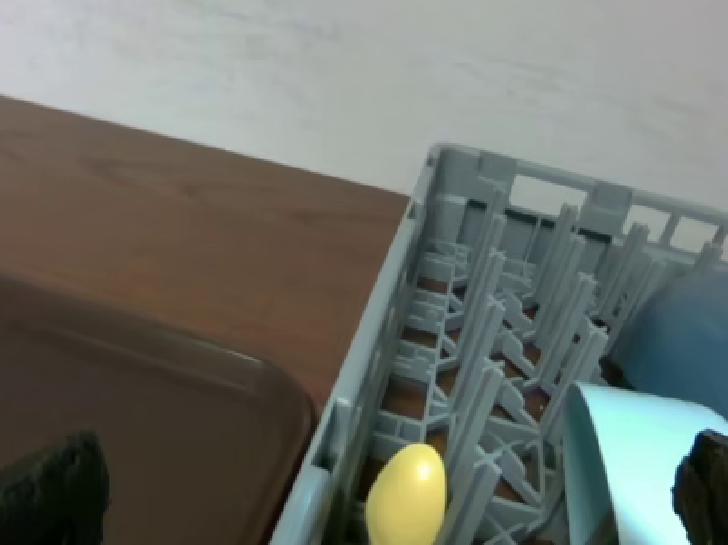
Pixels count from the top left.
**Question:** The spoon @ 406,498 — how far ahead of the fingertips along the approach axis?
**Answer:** Around 4.3 inches

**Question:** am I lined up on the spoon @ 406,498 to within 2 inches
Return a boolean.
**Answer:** False

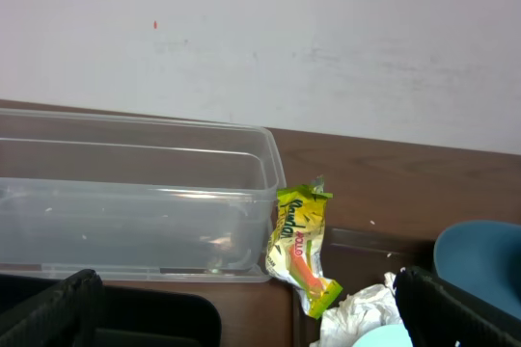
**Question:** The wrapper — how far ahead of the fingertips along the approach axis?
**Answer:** Around 5.6 inches

